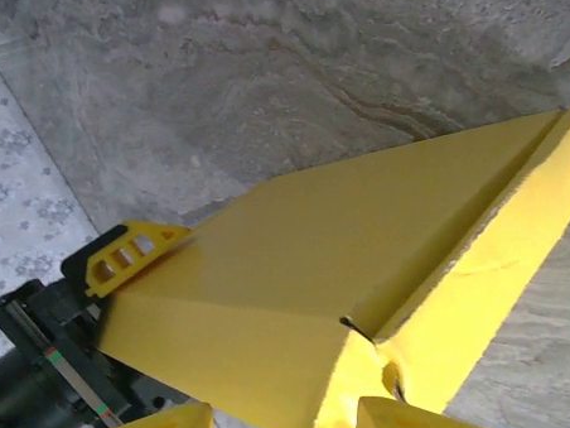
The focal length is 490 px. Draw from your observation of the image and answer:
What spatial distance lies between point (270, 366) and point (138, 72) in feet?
1.13

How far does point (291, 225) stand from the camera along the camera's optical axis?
0.660 ft

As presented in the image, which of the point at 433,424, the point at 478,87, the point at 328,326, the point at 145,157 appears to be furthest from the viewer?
the point at 145,157

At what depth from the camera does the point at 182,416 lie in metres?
0.08

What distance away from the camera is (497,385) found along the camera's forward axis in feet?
0.90

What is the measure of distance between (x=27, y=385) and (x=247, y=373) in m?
0.16

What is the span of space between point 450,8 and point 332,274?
0.421 ft

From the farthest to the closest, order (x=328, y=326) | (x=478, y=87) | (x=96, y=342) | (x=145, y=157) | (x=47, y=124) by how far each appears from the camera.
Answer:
1. (x=47, y=124)
2. (x=145, y=157)
3. (x=96, y=342)
4. (x=478, y=87)
5. (x=328, y=326)

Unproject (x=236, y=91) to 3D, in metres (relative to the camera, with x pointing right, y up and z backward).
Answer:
(-0.032, 0.080, -0.325)

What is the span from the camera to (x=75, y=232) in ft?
2.36

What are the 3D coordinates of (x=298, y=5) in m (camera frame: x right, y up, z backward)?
(0.007, 0.106, -0.256)

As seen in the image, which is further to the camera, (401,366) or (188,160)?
(188,160)

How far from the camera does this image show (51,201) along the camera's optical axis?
0.71 meters

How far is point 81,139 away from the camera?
0.58 m

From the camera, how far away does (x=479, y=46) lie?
0.20 metres

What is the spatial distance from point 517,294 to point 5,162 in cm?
72.9

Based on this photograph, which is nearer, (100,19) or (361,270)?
(361,270)

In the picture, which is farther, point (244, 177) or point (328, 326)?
point (244, 177)

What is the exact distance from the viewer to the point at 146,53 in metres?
0.38

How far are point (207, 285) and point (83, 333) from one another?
106 millimetres

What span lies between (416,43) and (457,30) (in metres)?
0.02

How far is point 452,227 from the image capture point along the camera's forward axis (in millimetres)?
137

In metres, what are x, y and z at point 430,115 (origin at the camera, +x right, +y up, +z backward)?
(0.067, 0.045, -0.228)
